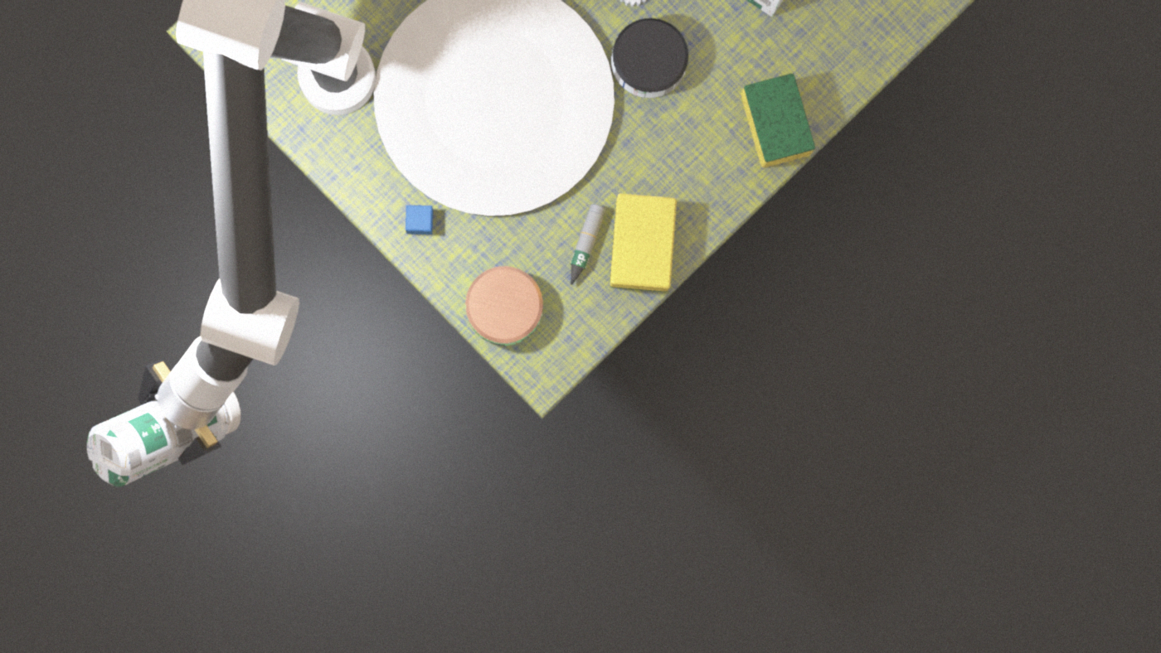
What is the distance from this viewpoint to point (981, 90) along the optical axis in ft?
9.353

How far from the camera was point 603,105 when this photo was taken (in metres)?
2.184

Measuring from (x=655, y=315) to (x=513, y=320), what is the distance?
692 mm

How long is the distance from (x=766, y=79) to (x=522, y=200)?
12.19 inches

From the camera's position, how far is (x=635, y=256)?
214.1cm

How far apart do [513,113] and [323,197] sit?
68.6 cm

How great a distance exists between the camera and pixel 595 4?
7.252 ft

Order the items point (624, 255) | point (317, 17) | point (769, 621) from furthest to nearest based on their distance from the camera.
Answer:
point (769, 621)
point (624, 255)
point (317, 17)

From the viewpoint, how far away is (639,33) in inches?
85.51

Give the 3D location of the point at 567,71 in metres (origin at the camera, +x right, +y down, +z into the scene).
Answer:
(-0.014, -0.286, 2.193)

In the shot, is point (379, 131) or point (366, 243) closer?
point (379, 131)

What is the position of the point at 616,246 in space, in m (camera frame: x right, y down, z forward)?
(0.040, -0.088, 2.141)

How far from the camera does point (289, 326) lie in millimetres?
1753

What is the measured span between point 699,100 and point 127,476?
77.7 centimetres

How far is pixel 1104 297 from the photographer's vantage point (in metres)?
2.822

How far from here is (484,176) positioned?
2.177 metres

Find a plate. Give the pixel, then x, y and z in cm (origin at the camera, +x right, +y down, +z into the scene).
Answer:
(493,102), at (-9.7, -25.2, 219.1)

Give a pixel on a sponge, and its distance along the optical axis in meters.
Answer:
[777, 120], 2.163 meters

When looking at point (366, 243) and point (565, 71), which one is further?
point (366, 243)
